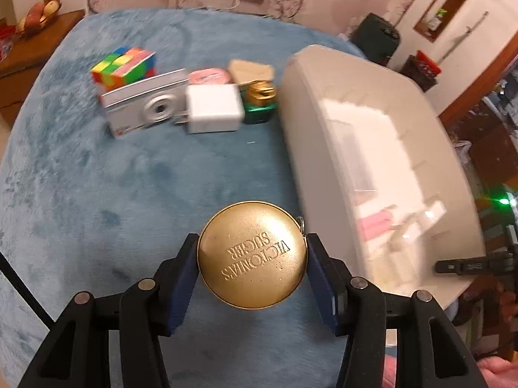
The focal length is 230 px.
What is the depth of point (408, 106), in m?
0.308
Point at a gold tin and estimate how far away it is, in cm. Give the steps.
Location: (252, 255)
Opposite edges: (198, 265), (306, 244)
Apparent size = √((306 − 198)² + (265 − 244)²) = 110 px
Physical size ≈ 5.1 cm
Depth = focal length × physical size ÷ apparent size = 230 × 5.1 ÷ 110 = 10.7 cm
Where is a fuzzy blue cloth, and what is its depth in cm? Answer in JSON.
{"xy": [107, 192], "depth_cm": 19.7}
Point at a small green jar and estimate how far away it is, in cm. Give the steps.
Location: (259, 102)
Opposite edges: (256, 80), (262, 123)
Apparent size = √((262 − 256)² + (123 − 80)²) = 43 px
Physical size ≈ 5.3 cm
Depth = focal length × physical size ÷ apparent size = 230 × 5.3 ÷ 43 = 28.3 cm
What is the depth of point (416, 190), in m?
0.300
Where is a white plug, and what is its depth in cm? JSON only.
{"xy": [214, 108], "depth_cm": 24.0}
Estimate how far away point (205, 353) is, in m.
0.158
